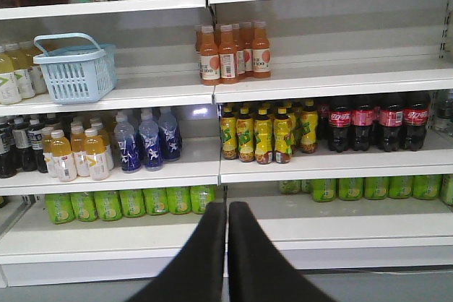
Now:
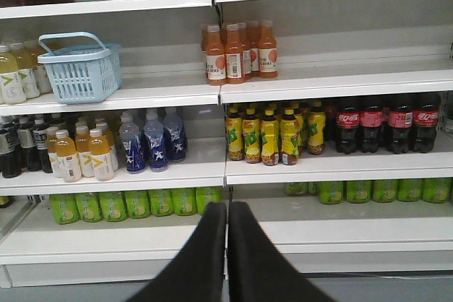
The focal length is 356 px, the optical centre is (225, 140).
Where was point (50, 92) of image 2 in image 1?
[46, 92]
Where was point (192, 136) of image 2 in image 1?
[187, 136]
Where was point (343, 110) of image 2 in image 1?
[335, 109]
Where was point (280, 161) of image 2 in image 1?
[274, 160]
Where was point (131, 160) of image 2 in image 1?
[126, 160]
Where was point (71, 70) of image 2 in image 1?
[66, 70]
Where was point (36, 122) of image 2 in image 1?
[31, 122]
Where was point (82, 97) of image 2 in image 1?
[78, 97]
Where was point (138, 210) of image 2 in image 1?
[133, 209]
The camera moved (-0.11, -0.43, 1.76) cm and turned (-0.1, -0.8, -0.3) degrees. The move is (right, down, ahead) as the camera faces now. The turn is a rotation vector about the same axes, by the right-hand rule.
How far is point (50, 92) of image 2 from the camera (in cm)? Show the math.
In image 1: (46, 92)
Lens distortion: small
Without the rotation = (46, 92) rotated by (0.1, 0.8, 0.3) degrees = (52, 91)
Shift in x = 52 - 50 = 2 px, too small to triangulate
Estimated depth ≈ 131.5 cm
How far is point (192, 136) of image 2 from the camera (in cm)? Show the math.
In image 1: (187, 136)
Lens distortion: small
Without the rotation = (187, 136) rotated by (0.1, 0.8, 0.3) degrees = (192, 135)
Shift in y = 135 - 136 = -1 px, too small to triangulate
Estimated depth ≈ 139.3 cm
